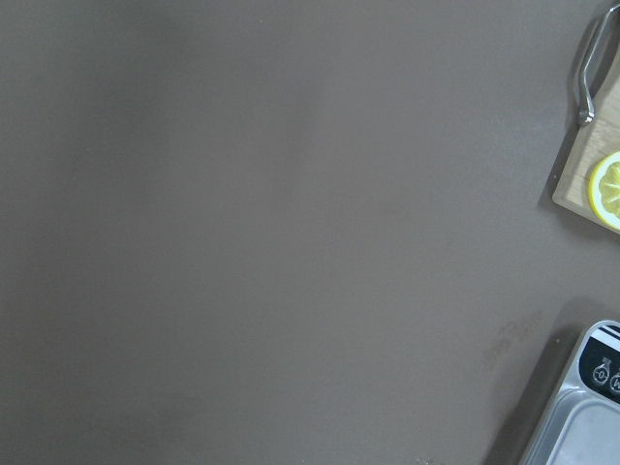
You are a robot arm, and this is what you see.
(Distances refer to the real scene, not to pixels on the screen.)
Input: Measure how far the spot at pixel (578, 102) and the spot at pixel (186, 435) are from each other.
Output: Straight line: 37.0 centimetres.
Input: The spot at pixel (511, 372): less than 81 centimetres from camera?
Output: Yes
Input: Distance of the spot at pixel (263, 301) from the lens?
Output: The depth is 31.0 centimetres.
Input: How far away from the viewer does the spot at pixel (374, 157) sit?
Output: I'd say 31.9 centimetres.
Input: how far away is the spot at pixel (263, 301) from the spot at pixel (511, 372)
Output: ~18.9 centimetres
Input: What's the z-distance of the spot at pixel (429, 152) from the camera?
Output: 32.4 centimetres or so.
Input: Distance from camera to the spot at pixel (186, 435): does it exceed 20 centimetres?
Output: Yes
